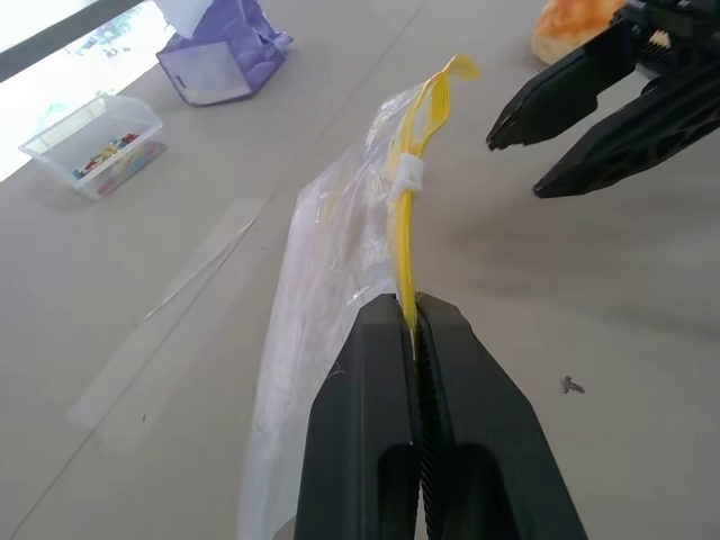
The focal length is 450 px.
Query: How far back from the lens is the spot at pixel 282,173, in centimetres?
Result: about 33 cm
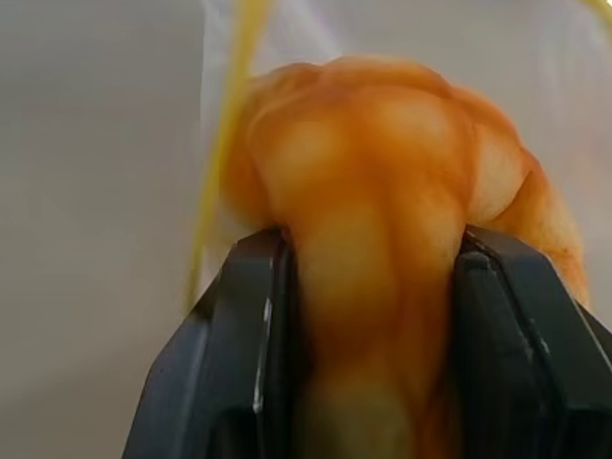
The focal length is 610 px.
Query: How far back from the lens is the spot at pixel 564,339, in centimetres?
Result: about 6 cm
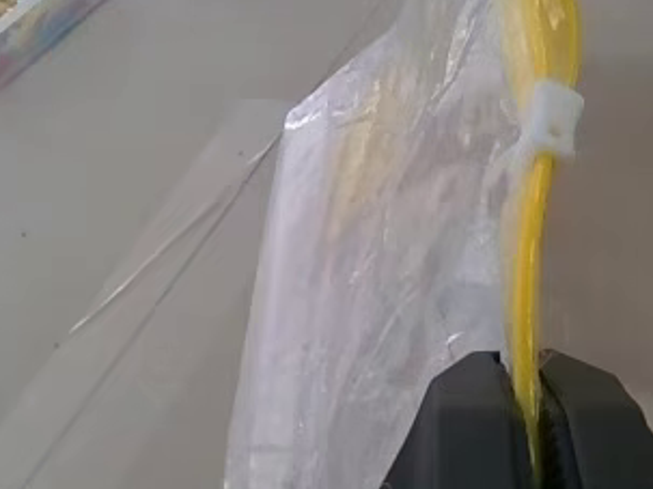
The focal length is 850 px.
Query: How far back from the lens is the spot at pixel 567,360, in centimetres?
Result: about 8 cm
